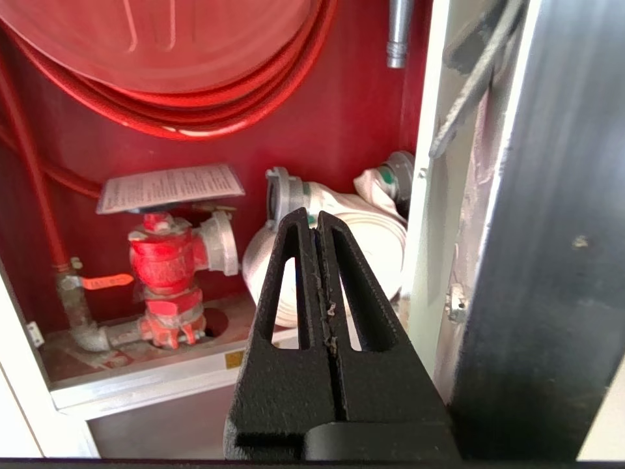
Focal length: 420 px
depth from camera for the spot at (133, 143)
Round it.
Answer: approx. 65 centimetres
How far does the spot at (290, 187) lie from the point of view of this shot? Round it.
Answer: approx. 68 centimetres
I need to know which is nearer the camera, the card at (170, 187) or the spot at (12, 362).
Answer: the card at (170, 187)
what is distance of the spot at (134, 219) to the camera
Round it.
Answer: approx. 71 centimetres
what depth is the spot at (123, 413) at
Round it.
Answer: approx. 68 centimetres
